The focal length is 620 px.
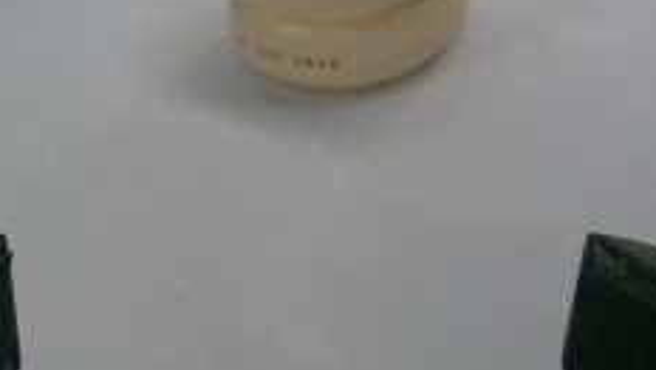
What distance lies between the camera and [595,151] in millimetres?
225

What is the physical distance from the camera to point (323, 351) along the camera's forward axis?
180mm

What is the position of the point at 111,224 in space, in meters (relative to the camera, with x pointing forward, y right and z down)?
(0.224, -0.082, 0.015)

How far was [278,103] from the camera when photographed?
0.262 meters

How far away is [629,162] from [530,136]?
0.032 meters

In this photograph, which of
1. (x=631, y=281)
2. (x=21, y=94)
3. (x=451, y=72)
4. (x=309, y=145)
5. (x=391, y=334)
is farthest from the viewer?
(x=21, y=94)

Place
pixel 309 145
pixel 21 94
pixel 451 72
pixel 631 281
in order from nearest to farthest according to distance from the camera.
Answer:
pixel 631 281, pixel 309 145, pixel 451 72, pixel 21 94

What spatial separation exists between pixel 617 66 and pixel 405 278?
0.125 metres

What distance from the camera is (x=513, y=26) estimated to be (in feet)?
0.915

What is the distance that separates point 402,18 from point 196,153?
3.68 inches

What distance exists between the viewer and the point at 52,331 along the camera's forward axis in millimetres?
192

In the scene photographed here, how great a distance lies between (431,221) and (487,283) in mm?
29

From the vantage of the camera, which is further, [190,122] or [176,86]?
[176,86]

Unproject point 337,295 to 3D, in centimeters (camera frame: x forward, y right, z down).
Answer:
(19.4, 0.3, 3.5)

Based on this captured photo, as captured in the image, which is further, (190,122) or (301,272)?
(190,122)

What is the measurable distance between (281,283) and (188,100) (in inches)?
4.38

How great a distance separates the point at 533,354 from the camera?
6.89 inches

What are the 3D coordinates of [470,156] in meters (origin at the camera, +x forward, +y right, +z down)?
(0.229, 0.049, -0.009)

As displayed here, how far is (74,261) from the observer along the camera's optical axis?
0.213 meters

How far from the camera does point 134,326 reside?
0.191 m

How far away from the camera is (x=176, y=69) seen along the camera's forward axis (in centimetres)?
29.0

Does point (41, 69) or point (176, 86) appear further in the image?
point (41, 69)

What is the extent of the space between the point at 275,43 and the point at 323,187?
0.063m
